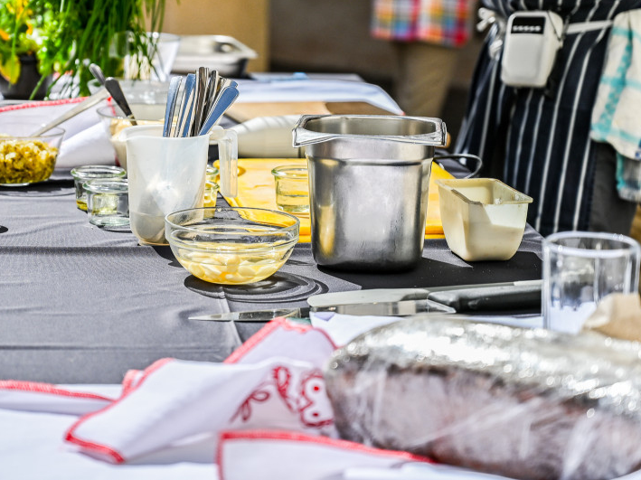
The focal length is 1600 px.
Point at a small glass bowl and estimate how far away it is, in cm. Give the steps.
Location: (231, 242)
Endpoints: (167, 241), (296, 244)
Span in the image = sqrt((296 - 167)^2 + (244 - 241)^2) = 129 px
True span: about 15.7 cm
Distance from the camera = focal length * true span / span in the image = 1600 * 15.7 / 129 = 194.7 cm
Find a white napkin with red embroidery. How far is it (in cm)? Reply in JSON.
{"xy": [75, 127], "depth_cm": 253.0}
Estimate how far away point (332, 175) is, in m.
1.97
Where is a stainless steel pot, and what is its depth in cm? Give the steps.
Location: (369, 188)
Endpoints: (367, 270), (369, 117)
Span in the image = sqrt((369 - 367)^2 + (270 - 117)^2) = 153 px
True span: about 19.0 cm
Distance from the camera = focal length * true span / span in the image = 1600 * 19.0 / 153 = 198.7 cm
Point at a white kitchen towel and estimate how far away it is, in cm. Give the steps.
Location: (216, 398)
Endpoints: (68, 440), (334, 348)
Span in the image = sqrt((334 - 68)^2 + (440 - 348)^2) = 281 px
True span: about 28.2 cm
Distance from the camera = focal length * true span / span in the image = 1600 * 28.2 / 281 = 160.6 cm
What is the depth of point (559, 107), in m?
2.97
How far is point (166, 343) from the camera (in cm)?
180.6
